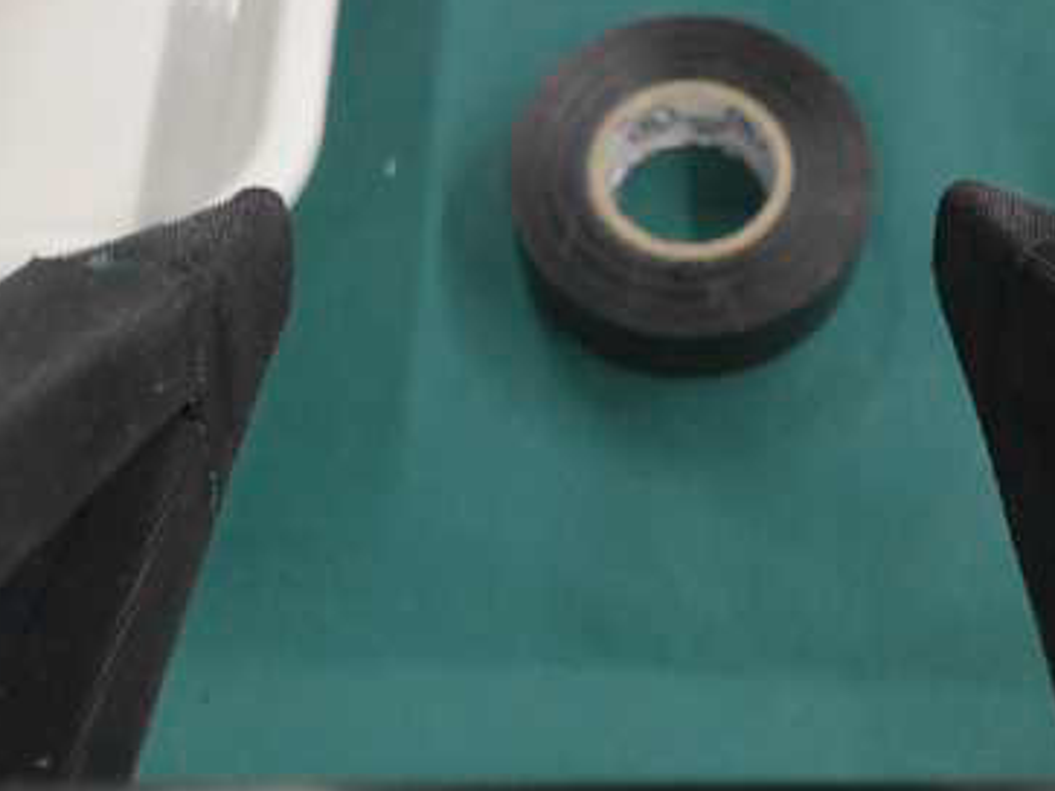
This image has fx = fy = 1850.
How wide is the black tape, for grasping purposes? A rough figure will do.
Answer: 6 cm
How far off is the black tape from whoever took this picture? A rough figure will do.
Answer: 32 cm
